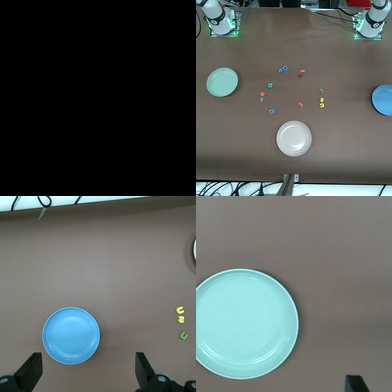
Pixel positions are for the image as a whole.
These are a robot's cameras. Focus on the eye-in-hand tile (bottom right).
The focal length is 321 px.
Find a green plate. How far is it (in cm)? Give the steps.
Pixel: (240, 323)
Edge pixels: (240, 269), (240, 379)
Size in pixels = 379 - 269 = 110 px
Physical size ≈ 19.8 cm
Distance = focal length · physical size / size in pixels = 321 · 19.8 / 110 = 57.8 cm
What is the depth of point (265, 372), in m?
0.566
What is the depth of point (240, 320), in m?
0.570
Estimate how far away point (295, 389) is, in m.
0.597
